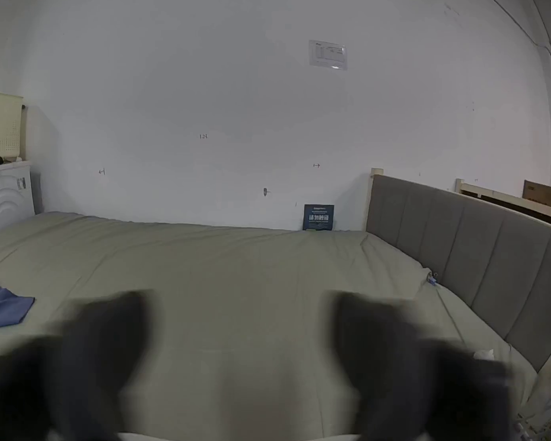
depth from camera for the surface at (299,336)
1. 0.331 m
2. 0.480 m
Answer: 2
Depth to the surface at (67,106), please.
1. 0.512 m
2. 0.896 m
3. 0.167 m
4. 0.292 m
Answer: 2
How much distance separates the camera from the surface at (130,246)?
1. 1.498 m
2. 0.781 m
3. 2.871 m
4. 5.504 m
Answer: 2
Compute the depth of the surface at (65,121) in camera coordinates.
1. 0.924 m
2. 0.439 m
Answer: 1
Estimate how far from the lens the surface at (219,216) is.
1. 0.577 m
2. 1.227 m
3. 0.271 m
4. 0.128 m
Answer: 2
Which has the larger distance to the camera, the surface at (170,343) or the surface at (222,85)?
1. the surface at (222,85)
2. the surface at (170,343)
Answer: 1
